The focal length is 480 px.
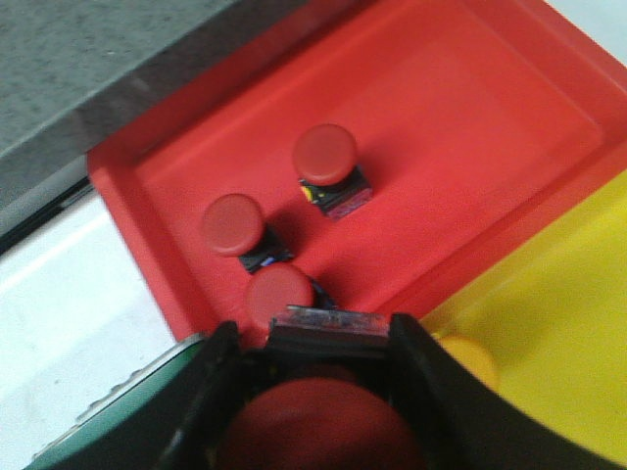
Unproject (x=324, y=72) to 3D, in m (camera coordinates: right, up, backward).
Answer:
(0.011, 0.119, -0.381)

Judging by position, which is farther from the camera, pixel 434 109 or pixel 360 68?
pixel 360 68

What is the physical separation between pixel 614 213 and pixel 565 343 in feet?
0.291

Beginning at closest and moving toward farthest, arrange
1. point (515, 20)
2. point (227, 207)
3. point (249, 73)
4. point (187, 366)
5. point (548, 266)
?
point (187, 366) < point (227, 207) < point (548, 266) < point (515, 20) < point (249, 73)

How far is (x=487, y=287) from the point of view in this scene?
30.3cm

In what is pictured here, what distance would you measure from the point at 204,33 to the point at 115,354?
0.231 meters

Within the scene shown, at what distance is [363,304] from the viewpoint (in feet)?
1.058

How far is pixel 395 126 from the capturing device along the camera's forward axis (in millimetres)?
355

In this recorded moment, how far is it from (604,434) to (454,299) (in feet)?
0.362

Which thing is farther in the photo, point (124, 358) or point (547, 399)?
point (124, 358)

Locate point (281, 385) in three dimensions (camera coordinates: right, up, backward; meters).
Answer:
(-0.005, -0.028, -0.085)

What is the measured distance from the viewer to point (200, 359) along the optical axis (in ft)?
0.304

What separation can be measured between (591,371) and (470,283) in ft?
0.284

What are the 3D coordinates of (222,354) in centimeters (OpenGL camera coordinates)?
(-1.7, -2.6, -9.4)

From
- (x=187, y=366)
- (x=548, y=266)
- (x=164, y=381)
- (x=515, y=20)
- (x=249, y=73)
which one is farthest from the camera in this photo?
(x=249, y=73)

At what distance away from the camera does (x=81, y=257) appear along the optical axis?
379mm

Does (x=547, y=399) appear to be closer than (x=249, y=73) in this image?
Yes

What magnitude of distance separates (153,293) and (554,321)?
25.6 centimetres

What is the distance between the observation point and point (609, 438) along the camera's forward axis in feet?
0.896

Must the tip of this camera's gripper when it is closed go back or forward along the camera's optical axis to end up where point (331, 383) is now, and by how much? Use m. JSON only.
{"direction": "back", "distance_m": 0.033}

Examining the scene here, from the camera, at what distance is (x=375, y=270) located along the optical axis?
1.073 ft

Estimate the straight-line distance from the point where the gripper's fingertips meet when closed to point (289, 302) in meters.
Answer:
0.141

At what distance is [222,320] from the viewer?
33.8 cm

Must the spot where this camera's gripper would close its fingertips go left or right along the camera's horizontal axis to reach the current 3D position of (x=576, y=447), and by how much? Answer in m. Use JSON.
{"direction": "right", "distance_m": 0.031}

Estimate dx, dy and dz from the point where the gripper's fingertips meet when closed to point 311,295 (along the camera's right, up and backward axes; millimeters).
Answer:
(-3, -7, -143)

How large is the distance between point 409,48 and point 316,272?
0.187 meters

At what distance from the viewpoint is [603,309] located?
0.962ft
